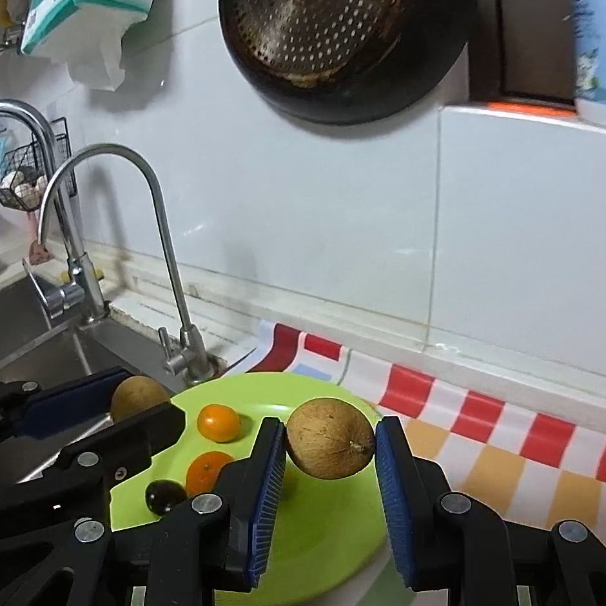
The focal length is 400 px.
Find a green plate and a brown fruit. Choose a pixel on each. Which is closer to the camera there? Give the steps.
Green plate: at (329, 528), depth ≈ 23.4 cm
Brown fruit: at (329, 432), depth ≈ 10.8 cm
Depths: 10.8 < 23.4
Closer to the camera: brown fruit
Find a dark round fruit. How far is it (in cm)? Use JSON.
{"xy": [164, 494], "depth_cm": 23.4}
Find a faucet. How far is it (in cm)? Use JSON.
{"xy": [189, 357], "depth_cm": 39.5}
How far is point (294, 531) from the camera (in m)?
0.237
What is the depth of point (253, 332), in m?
0.450
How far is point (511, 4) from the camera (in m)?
0.223
